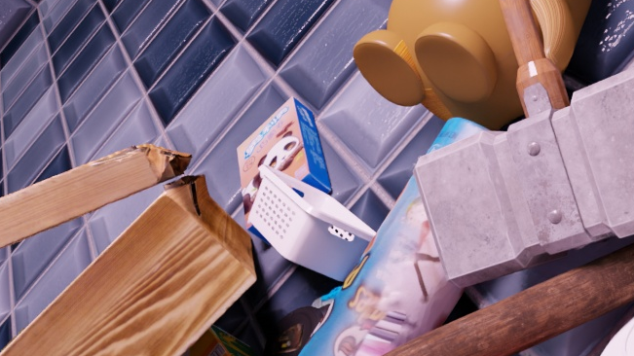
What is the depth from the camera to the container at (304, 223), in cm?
76.8
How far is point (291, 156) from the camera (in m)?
0.881
